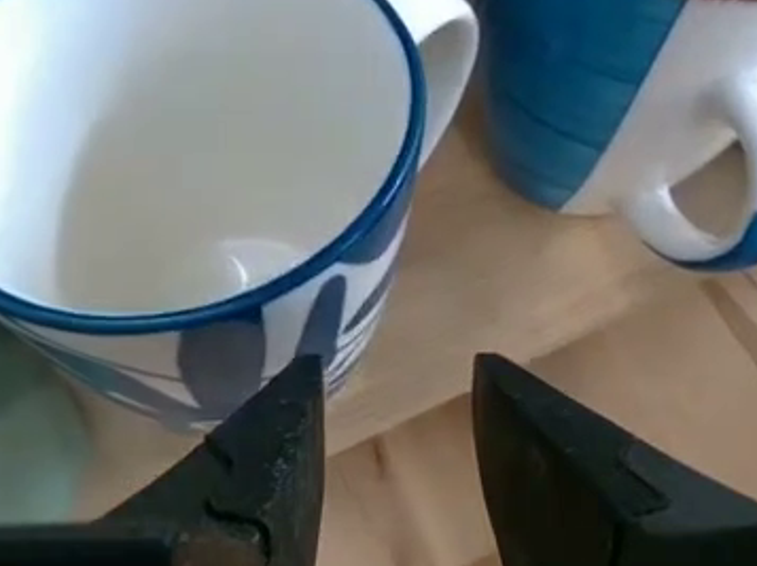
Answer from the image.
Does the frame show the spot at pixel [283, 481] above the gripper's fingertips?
No

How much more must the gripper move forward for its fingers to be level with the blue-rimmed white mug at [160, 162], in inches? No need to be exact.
2 inches

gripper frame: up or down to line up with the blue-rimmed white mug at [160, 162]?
Up

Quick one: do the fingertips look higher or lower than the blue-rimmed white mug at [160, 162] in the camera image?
Lower

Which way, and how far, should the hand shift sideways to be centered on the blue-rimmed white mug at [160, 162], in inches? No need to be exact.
Left: 2 inches

